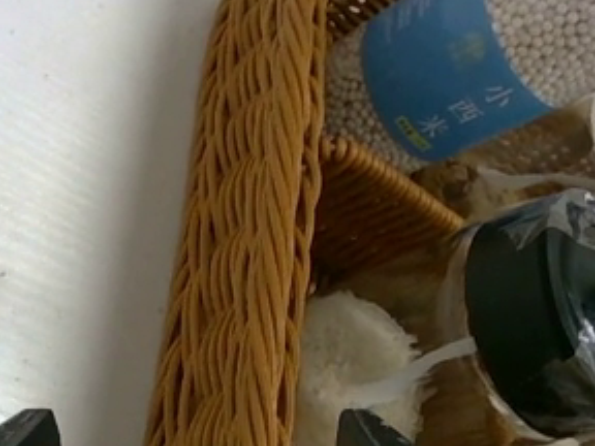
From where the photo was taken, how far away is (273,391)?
19.5cm

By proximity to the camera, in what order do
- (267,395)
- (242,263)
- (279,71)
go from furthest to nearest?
(279,71)
(242,263)
(267,395)

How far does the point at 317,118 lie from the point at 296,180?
1.03 inches

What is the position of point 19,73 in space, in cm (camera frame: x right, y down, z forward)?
(-8.7, -4.6, 25.3)

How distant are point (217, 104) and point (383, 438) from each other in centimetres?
18.6

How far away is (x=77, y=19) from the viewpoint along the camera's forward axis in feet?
0.913

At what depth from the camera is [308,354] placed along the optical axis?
25.0 cm

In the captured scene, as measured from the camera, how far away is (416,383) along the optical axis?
23.0 centimetres

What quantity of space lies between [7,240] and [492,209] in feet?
0.654

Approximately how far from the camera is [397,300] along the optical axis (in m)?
0.255

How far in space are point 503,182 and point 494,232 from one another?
0.430 ft

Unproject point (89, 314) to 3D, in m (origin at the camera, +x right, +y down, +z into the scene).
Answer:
(-0.063, 0.028, 0.238)

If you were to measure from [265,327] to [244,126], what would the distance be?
3.46 inches

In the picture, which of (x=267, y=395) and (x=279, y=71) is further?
(x=279, y=71)

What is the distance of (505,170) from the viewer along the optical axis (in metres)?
0.338

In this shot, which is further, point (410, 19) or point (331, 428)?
point (410, 19)

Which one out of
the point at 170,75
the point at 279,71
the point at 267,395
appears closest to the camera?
the point at 267,395

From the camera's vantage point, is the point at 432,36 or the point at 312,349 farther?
the point at 432,36

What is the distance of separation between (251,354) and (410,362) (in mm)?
56

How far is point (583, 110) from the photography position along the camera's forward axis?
0.319 m

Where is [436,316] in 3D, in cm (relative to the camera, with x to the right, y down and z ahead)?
(3.8, 2.6, 22.2)

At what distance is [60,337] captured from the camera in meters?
0.228

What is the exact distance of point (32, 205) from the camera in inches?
9.37
